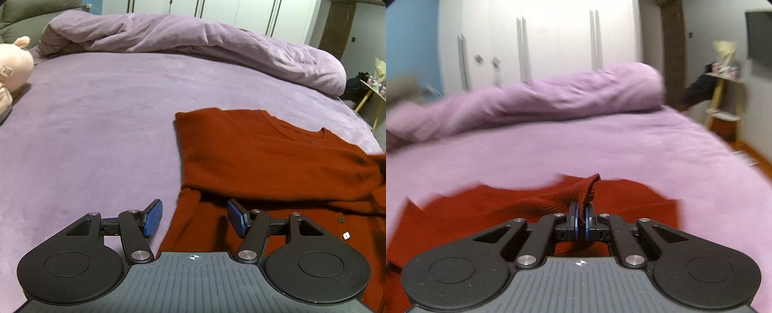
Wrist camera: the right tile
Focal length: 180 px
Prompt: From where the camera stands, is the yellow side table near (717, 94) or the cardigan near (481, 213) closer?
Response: the cardigan

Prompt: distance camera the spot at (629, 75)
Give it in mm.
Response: 703mm

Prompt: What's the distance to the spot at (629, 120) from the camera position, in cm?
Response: 61.2cm

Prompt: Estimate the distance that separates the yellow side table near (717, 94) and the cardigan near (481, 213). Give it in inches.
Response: 82.3in

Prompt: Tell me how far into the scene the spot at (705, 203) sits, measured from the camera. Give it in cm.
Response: 23.6cm

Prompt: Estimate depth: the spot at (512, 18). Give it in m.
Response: 1.507m

